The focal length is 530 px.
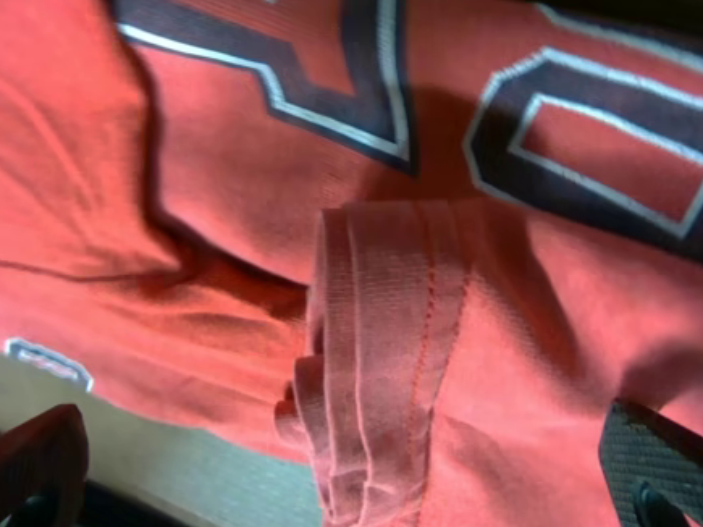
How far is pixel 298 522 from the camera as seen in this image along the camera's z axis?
22.4 centimetres

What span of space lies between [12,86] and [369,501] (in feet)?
0.40

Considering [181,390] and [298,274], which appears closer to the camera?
[298,274]

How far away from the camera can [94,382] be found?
7.55 inches

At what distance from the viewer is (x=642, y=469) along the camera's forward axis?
8.5 centimetres

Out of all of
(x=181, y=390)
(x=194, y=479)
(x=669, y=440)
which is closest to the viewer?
(x=669, y=440)

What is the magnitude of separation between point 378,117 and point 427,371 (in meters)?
0.05

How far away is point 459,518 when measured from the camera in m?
0.13

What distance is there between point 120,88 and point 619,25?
9.1cm

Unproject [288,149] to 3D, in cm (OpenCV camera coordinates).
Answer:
(-1.3, -2.4, 11.0)

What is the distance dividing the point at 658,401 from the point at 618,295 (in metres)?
0.02

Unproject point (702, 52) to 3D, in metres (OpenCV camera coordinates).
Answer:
(0.054, -0.032, 0.080)

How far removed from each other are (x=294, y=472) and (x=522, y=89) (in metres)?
0.16

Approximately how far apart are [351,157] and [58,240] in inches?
3.03

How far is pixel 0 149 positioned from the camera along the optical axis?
119 millimetres

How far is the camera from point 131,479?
25.2 centimetres

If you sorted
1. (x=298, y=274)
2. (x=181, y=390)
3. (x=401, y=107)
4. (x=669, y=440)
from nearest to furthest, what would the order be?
(x=669, y=440), (x=401, y=107), (x=298, y=274), (x=181, y=390)

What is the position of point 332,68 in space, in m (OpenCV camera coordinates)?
(-0.004, -0.036, 0.096)

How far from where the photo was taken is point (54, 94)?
0.11 metres

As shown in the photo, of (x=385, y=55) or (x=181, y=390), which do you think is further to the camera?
(x=181, y=390)

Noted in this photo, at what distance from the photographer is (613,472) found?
0.09 metres

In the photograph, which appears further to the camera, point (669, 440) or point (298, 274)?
point (298, 274)

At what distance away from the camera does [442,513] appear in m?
0.13
